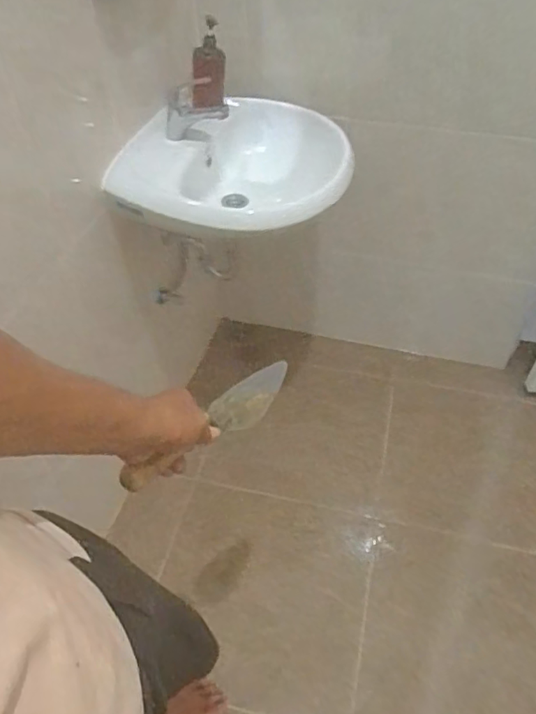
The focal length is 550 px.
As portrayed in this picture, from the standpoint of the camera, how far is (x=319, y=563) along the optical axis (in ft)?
4.440

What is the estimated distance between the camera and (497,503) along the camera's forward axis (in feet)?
4.809

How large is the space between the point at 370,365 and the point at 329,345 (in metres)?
0.155

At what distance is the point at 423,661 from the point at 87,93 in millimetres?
1415

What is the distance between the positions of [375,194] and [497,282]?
47.3 centimetres

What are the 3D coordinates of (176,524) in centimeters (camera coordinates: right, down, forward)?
(-23.8, 43.8, 142.5)

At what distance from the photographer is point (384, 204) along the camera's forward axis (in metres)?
1.562

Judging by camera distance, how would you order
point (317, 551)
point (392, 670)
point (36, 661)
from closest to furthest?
point (36, 661)
point (392, 670)
point (317, 551)

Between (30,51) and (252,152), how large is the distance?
1.620 ft

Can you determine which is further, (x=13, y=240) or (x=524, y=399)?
(x=524, y=399)

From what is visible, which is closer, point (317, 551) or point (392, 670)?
point (392, 670)

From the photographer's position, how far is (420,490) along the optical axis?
150.7cm

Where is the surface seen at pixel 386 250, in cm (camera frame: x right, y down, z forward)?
(35.6, -31.8, 163.1)

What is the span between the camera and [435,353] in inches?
73.74

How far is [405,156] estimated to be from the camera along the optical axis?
58.08 inches

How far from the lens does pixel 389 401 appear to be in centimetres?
172.1

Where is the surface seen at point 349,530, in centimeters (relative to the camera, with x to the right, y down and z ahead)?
(21.1, 45.0, 141.7)

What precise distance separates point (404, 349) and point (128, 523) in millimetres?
1058

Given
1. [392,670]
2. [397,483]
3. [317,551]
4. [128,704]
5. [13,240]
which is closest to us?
[128,704]

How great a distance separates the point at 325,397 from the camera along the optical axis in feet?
5.646

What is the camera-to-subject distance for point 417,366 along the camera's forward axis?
184.8 cm

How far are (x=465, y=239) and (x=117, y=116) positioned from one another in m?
0.997

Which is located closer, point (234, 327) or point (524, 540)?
point (524, 540)
